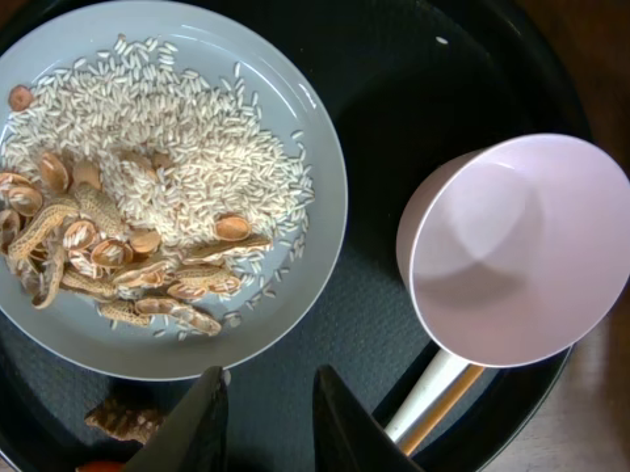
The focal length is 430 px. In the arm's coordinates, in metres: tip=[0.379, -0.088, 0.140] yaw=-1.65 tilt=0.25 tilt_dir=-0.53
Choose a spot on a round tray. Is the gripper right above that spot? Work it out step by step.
Round tray: at (437, 76)
Where the gripper would land: (243, 244)
Error right in the image ~ 0.104 m
Error up in the image ~ 0.087 m
Image right, in the arm's axes = (cos(yaw), sin(yaw)) = (cos(-1.65), sin(-1.65)) = (-0.079, -0.997)
Image up, in the arm's axes = (-sin(yaw), cos(yaw)) = (0.997, -0.079)
Move = error right * image right + error up * image up = 0.104 * (-0.079, -0.997) + 0.087 * (0.997, -0.079) = (0.079, -0.111) m
New position = tip + move = (0.379, -0.088) + (0.079, -0.111) = (0.458, -0.199) m
Distance to move = sqrt(0.079**2 + (-0.111)**2) = 0.136 m
Lined up (within 0.02 m)? 0.136 >= 0.02, so no
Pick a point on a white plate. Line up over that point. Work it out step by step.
White plate: at (122, 353)
Where the gripper would land: (243, 244)
Error right in the image ~ -0.067 m
Error up in the image ~ -0.062 m
Image right, in the arm's axes = (cos(yaw), sin(yaw)) = (cos(-1.65), sin(-1.65)) = (-0.079, -0.997)
Image up, in the arm's axes = (-sin(yaw), cos(yaw)) = (0.997, -0.079)
Move = error right * image right + error up * image up = -0.067 * (-0.079, -0.997) + (-0.062) * (0.997, -0.079) = (-0.057, 0.072) m
New position = tip + move = (0.379, -0.088) + (-0.057, 0.072) = (0.322, -0.016) m
Distance to move = sqrt((-0.057)**2 + 0.072**2) = 0.092 m
Lined up to begin with (within 0.02 m)? 0.092 >= 0.02, so no
